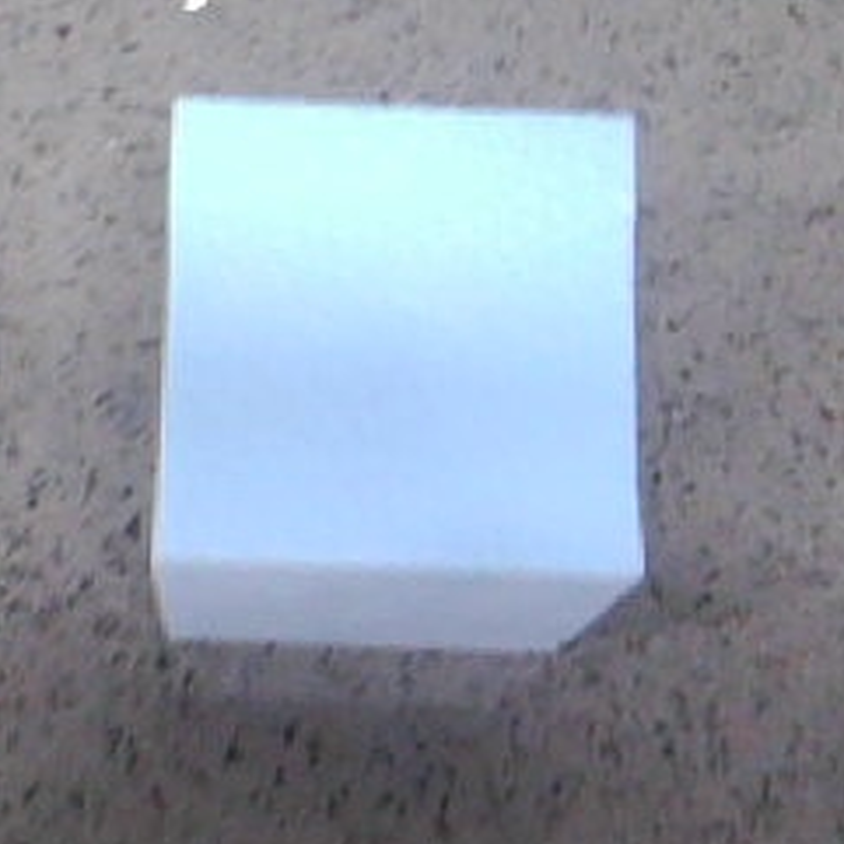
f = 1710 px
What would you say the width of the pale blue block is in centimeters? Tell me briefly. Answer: I'd estimate 5.8 cm.
